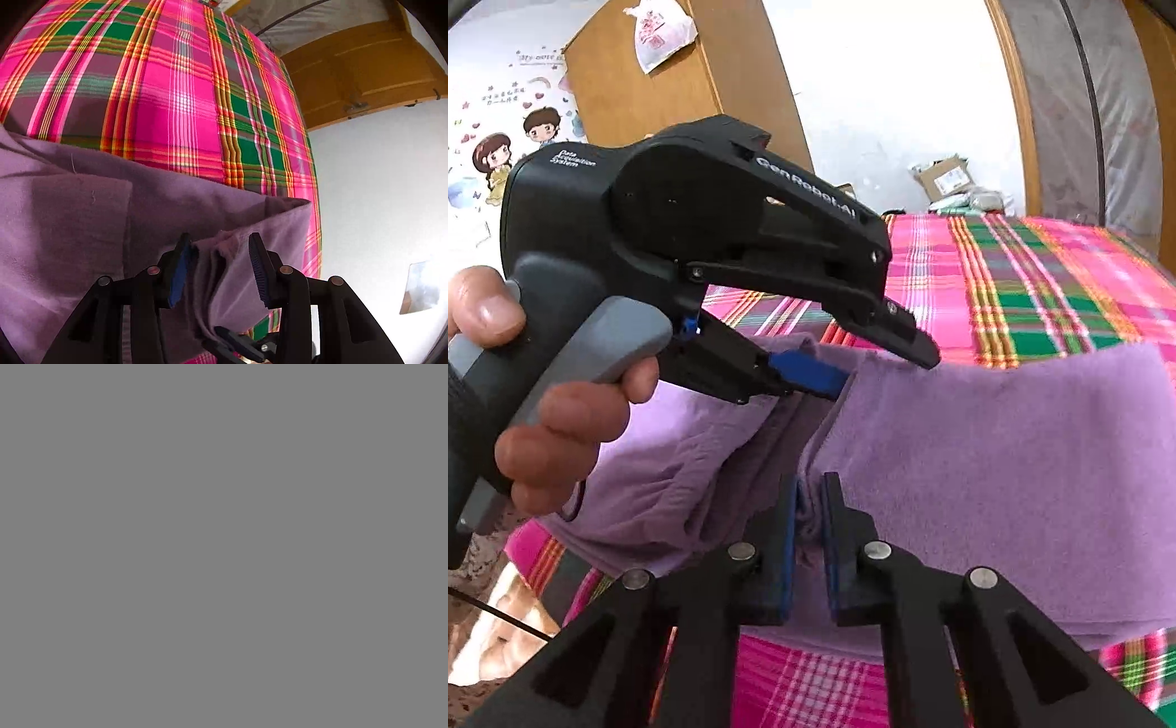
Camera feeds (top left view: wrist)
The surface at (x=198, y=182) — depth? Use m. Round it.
Approximately 0.15 meters.

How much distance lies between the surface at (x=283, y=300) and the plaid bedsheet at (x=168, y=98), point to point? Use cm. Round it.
Approximately 19 centimeters.

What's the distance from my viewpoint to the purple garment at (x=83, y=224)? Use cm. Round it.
Approximately 7 centimeters.

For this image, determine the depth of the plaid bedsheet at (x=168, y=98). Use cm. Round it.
Approximately 15 centimeters.

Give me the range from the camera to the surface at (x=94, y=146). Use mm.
Approximately 105 millimeters.

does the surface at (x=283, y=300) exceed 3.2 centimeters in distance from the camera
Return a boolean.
True

